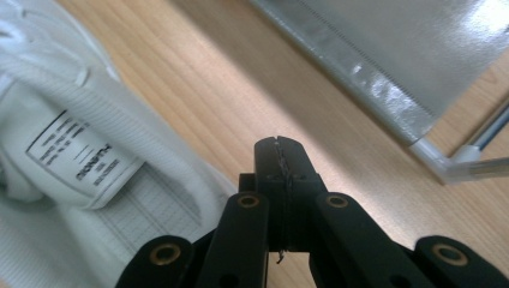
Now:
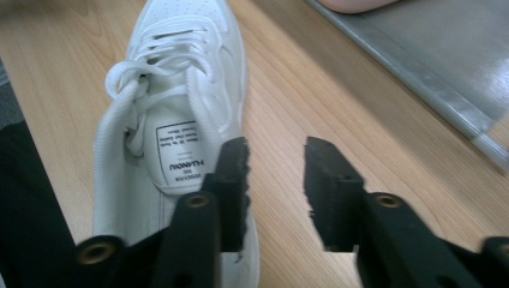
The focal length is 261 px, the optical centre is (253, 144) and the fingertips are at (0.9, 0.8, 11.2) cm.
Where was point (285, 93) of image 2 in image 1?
[187, 102]
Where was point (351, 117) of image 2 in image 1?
[269, 127]
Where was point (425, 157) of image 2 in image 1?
[356, 172]
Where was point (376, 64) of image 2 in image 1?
[300, 52]
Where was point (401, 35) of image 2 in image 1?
[330, 8]
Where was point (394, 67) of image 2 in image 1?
[319, 56]
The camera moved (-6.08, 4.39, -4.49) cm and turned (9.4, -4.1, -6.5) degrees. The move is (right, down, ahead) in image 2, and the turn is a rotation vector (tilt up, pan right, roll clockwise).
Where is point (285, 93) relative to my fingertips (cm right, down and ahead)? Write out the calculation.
Match in image 1: (187, 102)
Lens distortion: small
Corrected for the turn = (187, 102) rotated by (-9.4, 4.1, 6.5) degrees = (210, 139)
Parallax in x = 210 - 285 = -75 px
Pixels from centre = 210 - 253 = -43 px
Depth = (focal length · move right - pixels from centre · move ahead) / parallax = (261 · (-6.08) - (-43) · (-4.49)) / (-75) = (-1586.88 - 193.07) / (-75) = -1779.95 / (-75) = 23.7 cm
Right of the camera = (x - centre x) · depth / focal length = (285 - 253) · 23.7 / 261 = 2.9 cm
Down from the camera = (y - centre y) · depth / focal length = (93 - 144) · 23.7 / 261 = -4.6 cm
From the fingertips = (right, down, depth) - fingertips = (2.9, -4.6, 23.7) - (0.9, 0.8, 11.2) = (2.0, -5.4, 12.5) cm
Between the fingers? no
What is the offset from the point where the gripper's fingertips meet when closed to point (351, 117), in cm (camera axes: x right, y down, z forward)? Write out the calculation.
Match in image 1: (269, 127)
Lens distortion: small
Corrected for the turn = (269, 127) rotated by (-9.4, 4.1, 6.5) degrees = (287, 173)
Parallax in x = 287 - 351 = -64 px
Pixels from centre = 287 - 253 = 34 px
Depth = (focal length · move right - pixels from centre · move ahead) / parallax = (261 · (-6.08) - 34 · (-4.49)) / (-64) = (-1586.88 - (-152.66)) / (-64) = -1434.22 / (-64) = 22.4 cm
Right of the camera = (x - centre x) · depth / focal length = (351 - 253) · 22.4 / 261 = 8.4 cm
Down from the camera = (y - centre y) · depth / focal length = (117 - 144) · 22.4 / 261 = -2.3 cm
From the fingertips = (right, down, depth) - fingertips = (8.4, -2.3, 22.4) - (0.9, 0.8, 11.2) = (7.5, -3.1, 11.2) cm
Between the fingers? no
